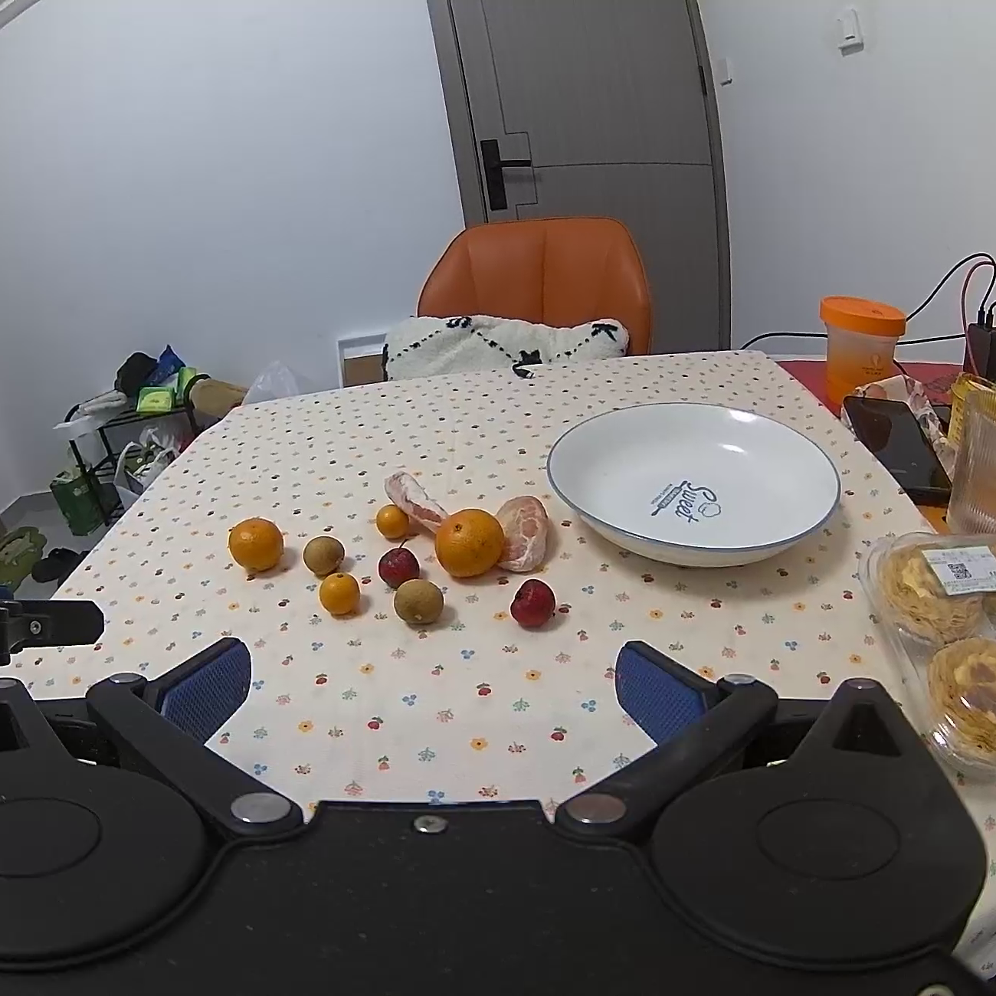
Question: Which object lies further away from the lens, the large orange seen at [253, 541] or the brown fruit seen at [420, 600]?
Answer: The more distant is the large orange.

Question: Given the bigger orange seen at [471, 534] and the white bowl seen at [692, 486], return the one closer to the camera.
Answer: The closer one is the bigger orange.

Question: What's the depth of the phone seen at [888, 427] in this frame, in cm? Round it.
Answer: Maybe 39 cm.

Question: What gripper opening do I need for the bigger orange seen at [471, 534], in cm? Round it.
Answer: I'd put it at 4 cm.

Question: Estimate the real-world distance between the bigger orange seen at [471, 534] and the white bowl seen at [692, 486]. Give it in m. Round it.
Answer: Best guess: 0.18 m.

